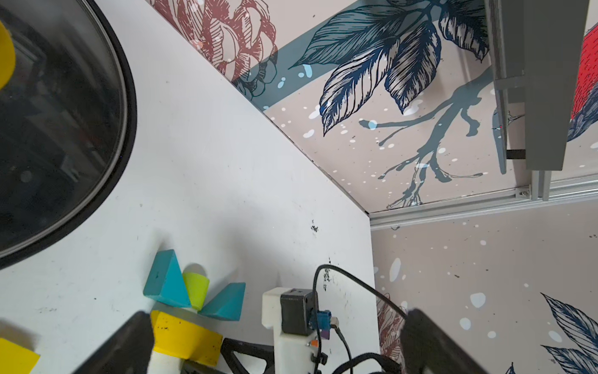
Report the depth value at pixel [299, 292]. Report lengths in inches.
Around 10.8 inches
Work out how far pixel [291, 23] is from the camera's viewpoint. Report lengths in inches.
Around 16.0 inches
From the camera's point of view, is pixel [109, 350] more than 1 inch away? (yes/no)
Yes
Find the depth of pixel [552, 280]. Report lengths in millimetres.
Around 690 millimetres
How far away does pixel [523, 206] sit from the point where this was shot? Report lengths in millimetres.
Around 771 millimetres
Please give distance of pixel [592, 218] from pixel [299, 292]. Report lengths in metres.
Around 0.775 metres
